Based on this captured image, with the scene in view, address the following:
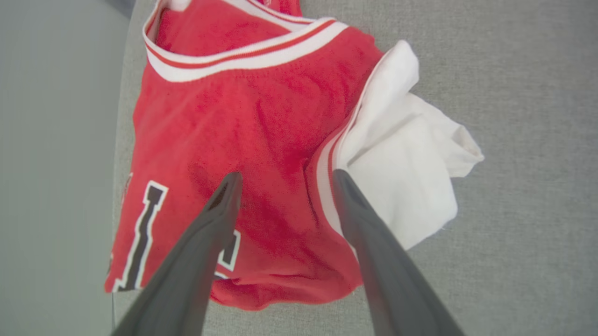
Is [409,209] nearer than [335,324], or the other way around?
[409,209]

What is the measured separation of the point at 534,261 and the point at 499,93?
0.111 meters

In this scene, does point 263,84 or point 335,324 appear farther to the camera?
point 335,324

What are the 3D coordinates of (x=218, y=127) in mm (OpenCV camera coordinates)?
(-42, -18, 121)

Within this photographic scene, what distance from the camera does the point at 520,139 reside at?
0.462 ft

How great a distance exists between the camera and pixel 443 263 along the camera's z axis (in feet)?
0.472

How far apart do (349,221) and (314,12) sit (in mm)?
153

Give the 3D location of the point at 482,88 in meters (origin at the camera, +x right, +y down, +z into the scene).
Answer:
(0.121, -0.048, 0.145)

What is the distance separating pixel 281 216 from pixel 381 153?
0.068 m

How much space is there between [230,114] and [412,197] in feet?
0.363

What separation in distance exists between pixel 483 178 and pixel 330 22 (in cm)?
13.5

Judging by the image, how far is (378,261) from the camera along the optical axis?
6.5 cm

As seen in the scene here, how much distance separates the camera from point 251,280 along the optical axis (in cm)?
12.9

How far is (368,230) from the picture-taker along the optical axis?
0.241ft

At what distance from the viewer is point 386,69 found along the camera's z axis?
11.6cm

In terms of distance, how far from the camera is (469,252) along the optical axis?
14.2cm

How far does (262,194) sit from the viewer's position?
0.126 metres

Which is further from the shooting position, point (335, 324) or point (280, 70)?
point (335, 324)

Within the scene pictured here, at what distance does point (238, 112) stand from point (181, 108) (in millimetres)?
32

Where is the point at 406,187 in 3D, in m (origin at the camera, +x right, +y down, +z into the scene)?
(0.062, 0.015, 0.129)

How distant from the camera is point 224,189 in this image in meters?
0.091
